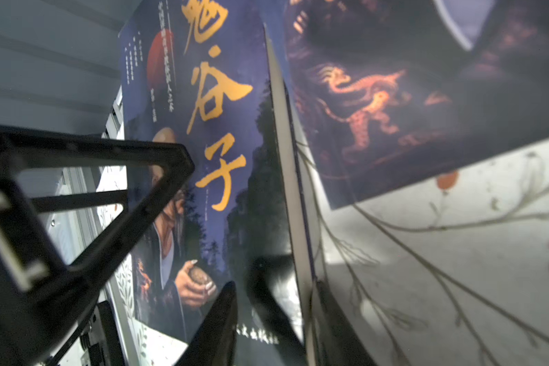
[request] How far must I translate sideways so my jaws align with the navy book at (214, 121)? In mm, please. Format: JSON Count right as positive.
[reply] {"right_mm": -30}
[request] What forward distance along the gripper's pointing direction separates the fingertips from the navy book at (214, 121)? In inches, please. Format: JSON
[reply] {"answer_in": 1.7}
